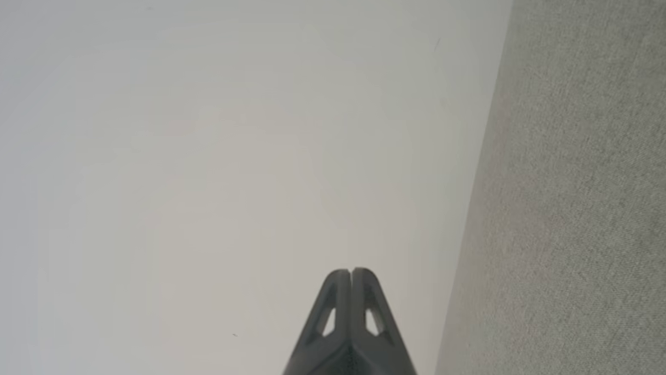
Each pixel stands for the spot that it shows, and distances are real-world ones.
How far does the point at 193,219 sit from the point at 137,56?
23.6 centimetres

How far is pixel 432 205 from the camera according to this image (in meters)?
0.635

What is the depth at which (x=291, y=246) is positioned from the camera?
25.79 inches

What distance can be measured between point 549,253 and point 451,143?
372 mm

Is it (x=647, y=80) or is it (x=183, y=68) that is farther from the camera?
(x=183, y=68)

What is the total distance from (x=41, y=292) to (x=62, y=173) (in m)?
0.230

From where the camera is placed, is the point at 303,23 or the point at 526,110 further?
the point at 303,23

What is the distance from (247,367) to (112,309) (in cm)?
25.6

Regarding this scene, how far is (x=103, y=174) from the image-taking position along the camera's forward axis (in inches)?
23.44

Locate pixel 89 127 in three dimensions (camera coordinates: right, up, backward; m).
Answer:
(-0.324, 0.080, -0.565)

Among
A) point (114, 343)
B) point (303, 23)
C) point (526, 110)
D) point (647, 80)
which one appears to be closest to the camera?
point (647, 80)

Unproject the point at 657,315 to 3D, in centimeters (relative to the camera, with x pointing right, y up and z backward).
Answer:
(12.7, -5.0, -15.5)

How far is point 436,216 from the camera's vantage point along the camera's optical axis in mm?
643

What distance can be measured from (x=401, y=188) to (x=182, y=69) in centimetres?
33.8

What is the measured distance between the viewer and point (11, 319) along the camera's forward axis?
2.303 ft

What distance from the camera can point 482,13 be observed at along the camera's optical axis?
1.681ft

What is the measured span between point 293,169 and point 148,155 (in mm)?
200

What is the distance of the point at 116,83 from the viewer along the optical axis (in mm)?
543

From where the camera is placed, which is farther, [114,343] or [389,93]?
[114,343]

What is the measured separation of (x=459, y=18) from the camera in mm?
516

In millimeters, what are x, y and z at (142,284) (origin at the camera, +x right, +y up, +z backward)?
(-309, -157, -677)

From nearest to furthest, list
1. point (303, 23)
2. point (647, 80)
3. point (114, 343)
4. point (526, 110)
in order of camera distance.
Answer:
point (647, 80), point (526, 110), point (303, 23), point (114, 343)

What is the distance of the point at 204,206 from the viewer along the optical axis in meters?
0.621
